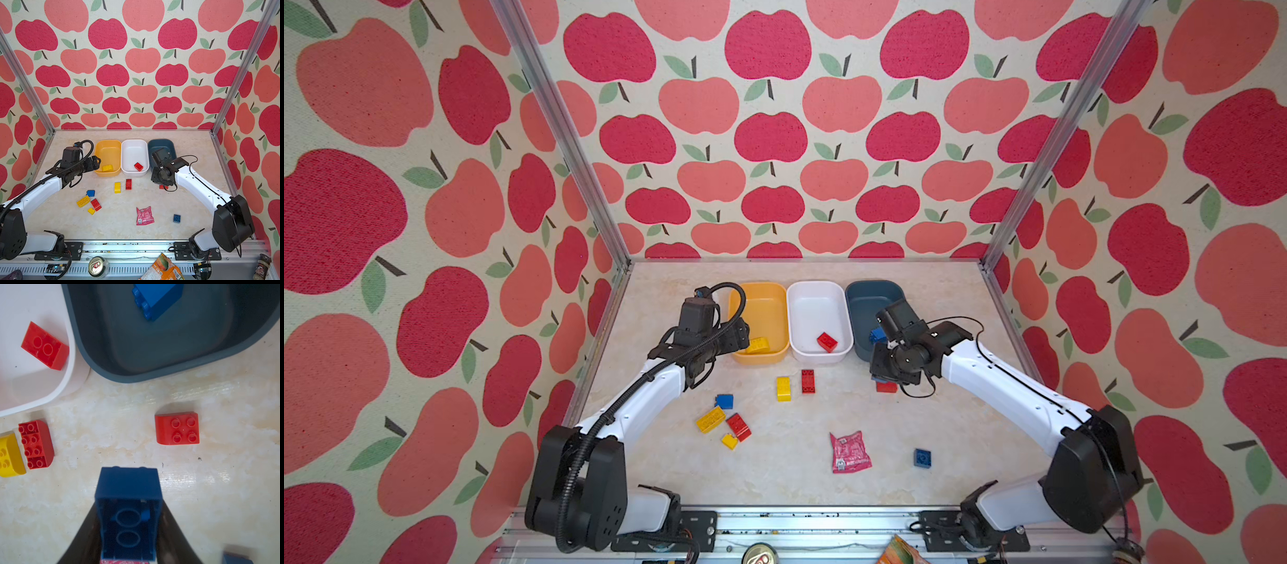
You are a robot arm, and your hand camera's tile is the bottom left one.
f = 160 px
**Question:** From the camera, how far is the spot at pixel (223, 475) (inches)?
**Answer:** 7.9 in

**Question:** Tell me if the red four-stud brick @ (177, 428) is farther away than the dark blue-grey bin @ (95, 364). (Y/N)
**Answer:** Y

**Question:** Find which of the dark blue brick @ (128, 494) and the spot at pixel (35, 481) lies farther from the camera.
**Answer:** the spot at pixel (35, 481)

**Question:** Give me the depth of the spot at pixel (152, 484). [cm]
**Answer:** 7.4 cm

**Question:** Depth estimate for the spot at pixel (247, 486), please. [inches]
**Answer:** 7.8 in

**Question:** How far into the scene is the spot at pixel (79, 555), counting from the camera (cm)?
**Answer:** 5.8 cm

